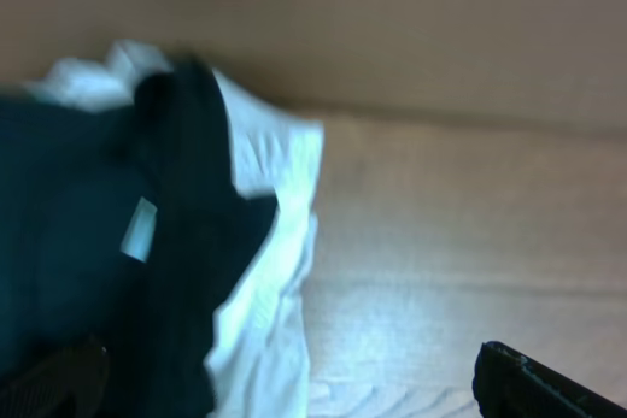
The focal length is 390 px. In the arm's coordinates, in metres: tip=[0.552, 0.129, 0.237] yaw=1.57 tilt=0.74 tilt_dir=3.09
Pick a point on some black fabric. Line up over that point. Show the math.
Black fabric: at (22, 281)
Where the gripper would land: (275, 341)
Error right in the image ≈ -0.159 m
Error up in the image ≈ 0.033 m
Image right, in the arm's axes = (cos(yaw), sin(yaw)) = (cos(1.57), sin(1.57)) = (0.001, 1.000)
Image up, in the arm's axes = (-sin(yaw), cos(yaw)) = (-1.000, 0.001)
Move = error right * image right + error up * image up = -0.159 * (0.001, 1.000) + 0.033 * (-1.000, 0.001) = (-0.033, -0.159) m
Goal = tip + move = (0.552, 0.129) + (-0.033, -0.159) = (0.519, -0.030) m
Length of the move = sqrt((-0.033)^2 + (-0.159)^2) = 0.162 m
Lined up before moving (within 0.02 m)? 0.162 >= 0.02, so no
